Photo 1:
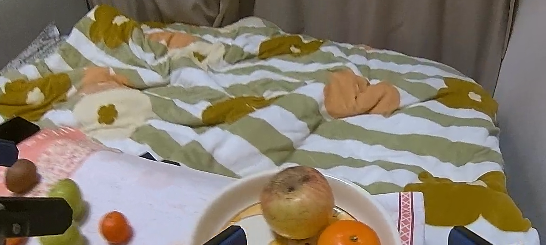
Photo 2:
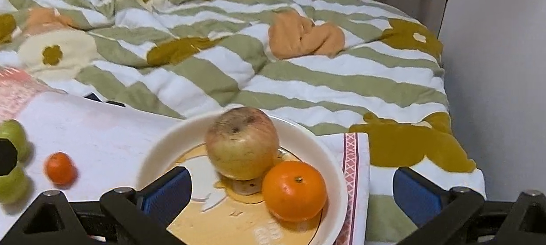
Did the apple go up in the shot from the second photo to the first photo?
no

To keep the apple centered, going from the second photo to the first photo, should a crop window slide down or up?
down

